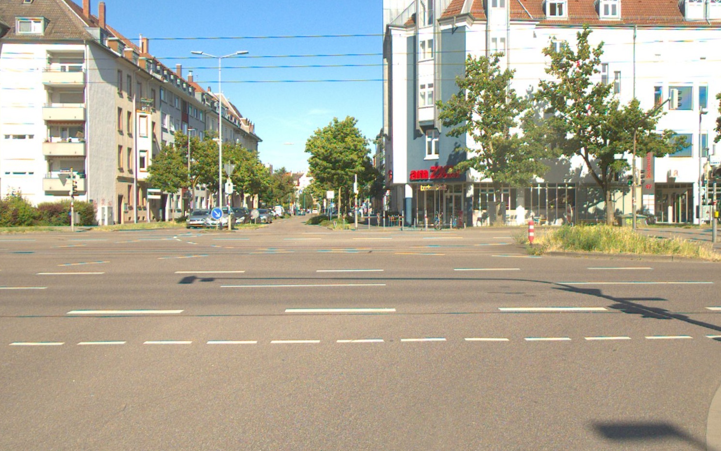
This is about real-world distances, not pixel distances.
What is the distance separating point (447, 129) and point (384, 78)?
7.45 m

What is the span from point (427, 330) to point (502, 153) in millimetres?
35472

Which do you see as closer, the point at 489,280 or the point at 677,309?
the point at 677,309

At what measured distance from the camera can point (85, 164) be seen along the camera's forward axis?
64510 millimetres

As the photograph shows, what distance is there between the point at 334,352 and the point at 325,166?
62536 mm

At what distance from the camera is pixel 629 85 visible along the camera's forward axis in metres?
55.7

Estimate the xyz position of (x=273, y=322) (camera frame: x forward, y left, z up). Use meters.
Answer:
(10.09, 1.11, -1.18)

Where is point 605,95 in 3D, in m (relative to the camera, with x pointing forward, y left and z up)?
(48.42, -15.42, 7.77)

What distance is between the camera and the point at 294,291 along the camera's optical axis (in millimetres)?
13345

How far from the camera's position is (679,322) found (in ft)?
31.6

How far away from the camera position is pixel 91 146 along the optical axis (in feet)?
209

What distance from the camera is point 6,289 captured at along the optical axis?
14216 millimetres

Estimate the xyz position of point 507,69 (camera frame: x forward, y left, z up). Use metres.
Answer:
(54.18, -10.26, 10.36)

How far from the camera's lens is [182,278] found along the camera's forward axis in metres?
15.8

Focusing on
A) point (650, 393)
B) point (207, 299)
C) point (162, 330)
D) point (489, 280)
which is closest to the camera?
point (650, 393)

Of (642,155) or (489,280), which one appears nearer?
(489,280)

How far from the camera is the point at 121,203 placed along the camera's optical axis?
71.9 metres

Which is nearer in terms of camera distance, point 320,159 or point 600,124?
point 600,124

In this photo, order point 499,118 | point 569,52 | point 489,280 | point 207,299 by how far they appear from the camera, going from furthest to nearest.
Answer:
1. point 569,52
2. point 499,118
3. point 489,280
4. point 207,299

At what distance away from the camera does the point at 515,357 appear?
300 inches

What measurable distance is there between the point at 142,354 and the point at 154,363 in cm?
37

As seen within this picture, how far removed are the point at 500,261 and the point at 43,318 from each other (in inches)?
448

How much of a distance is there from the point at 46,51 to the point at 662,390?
64.5m
